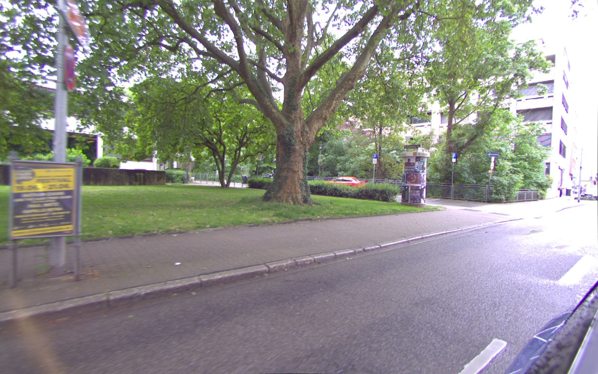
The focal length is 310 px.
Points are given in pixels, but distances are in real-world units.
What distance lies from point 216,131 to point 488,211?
2222 cm

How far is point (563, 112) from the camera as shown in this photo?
40.0 metres

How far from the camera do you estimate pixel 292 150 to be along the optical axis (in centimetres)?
1175

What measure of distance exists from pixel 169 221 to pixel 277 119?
208 inches

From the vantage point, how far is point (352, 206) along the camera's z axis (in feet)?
41.6

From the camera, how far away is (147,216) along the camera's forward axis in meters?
8.42

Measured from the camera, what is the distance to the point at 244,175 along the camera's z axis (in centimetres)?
5312

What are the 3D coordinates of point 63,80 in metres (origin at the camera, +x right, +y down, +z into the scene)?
(-3.12, -1.33, 4.16)

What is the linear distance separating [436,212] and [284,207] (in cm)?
769

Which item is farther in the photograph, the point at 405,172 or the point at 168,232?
the point at 405,172

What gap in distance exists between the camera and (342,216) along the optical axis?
10.9 meters

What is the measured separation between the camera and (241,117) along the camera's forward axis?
25.1 metres

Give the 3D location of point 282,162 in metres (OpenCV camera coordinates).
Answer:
(-0.48, -0.78, 11.92)

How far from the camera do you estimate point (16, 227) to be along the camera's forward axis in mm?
3793

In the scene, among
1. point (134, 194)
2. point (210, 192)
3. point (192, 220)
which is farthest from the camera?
point (210, 192)

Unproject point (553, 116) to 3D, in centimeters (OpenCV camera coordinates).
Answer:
(3136, -777, 3746)

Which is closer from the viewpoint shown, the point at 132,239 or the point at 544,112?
the point at 132,239

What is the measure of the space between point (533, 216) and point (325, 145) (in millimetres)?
22115

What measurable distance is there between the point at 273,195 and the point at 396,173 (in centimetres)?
2164

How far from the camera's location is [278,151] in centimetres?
1198

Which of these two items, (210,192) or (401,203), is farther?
(210,192)

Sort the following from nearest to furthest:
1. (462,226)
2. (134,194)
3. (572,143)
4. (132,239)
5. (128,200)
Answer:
1. (132,239)
2. (462,226)
3. (128,200)
4. (134,194)
5. (572,143)

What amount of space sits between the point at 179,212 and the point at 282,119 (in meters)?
4.80
